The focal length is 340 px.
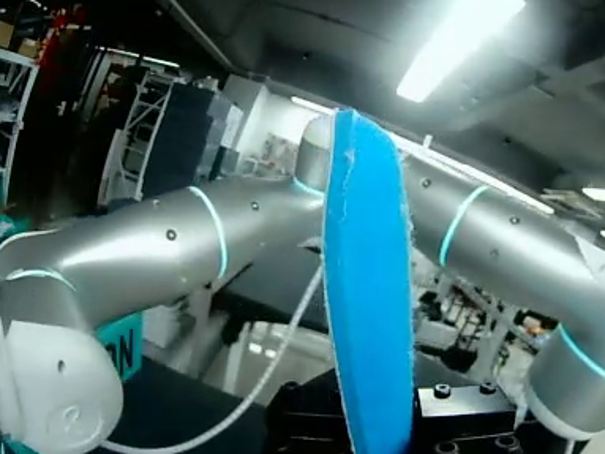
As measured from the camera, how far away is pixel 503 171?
12.877 feet

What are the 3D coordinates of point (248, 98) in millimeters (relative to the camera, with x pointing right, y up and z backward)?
(-921, 1973, -4953)

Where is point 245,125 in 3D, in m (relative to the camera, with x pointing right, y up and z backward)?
(-0.929, 1.533, -4.966)

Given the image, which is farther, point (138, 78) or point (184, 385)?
point (138, 78)

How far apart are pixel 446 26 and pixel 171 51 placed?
13.304 ft

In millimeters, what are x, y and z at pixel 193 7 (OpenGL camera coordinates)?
(-1478, 2548, -3218)

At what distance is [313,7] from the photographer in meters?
3.129

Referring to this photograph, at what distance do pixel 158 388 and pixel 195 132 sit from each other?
1437 mm

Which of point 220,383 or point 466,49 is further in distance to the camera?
point 466,49

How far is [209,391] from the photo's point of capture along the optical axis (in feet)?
2.325

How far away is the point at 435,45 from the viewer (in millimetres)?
1978

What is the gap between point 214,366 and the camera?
1.531 m

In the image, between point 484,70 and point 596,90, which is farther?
point 484,70

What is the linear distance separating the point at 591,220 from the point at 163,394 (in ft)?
18.183

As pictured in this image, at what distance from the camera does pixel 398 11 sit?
2554mm

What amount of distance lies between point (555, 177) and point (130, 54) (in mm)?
6368

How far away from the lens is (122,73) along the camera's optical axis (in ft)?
12.699

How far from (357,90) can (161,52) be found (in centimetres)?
298.8

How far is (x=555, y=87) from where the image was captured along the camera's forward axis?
6.109 ft

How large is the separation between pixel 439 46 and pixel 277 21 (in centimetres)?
258.5

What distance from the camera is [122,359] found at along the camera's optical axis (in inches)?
23.51

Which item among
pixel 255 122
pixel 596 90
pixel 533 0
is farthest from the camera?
pixel 255 122

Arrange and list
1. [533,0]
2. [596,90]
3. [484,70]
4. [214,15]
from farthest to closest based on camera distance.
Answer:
[214,15]
[484,70]
[596,90]
[533,0]
